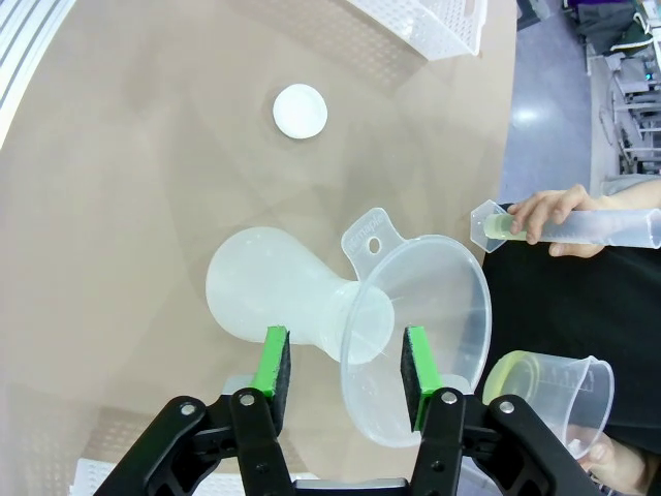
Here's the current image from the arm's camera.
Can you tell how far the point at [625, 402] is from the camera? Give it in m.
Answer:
0.328
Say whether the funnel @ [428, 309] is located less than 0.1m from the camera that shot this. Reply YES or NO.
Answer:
NO
